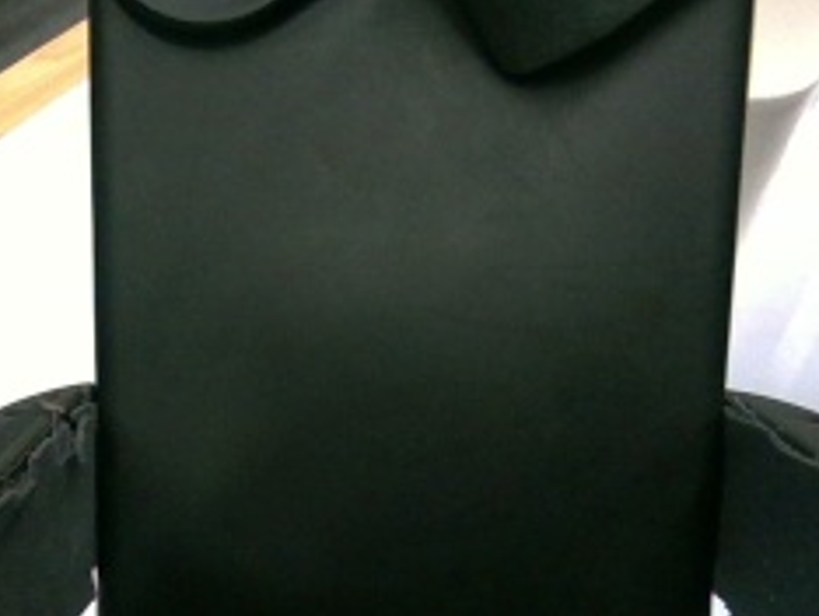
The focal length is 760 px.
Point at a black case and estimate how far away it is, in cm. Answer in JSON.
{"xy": [418, 236], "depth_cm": 8.8}
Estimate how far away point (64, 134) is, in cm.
41.2
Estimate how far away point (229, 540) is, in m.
0.09
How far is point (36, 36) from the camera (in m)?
1.91
